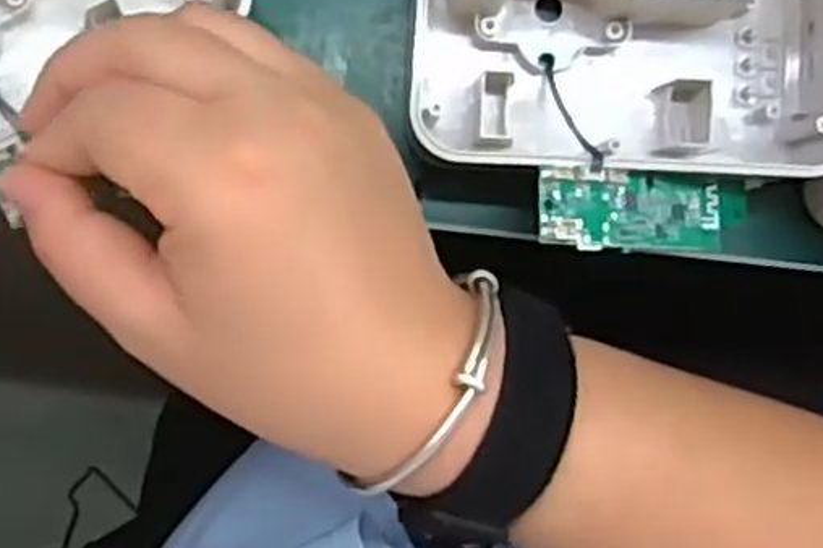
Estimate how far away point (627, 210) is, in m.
0.297
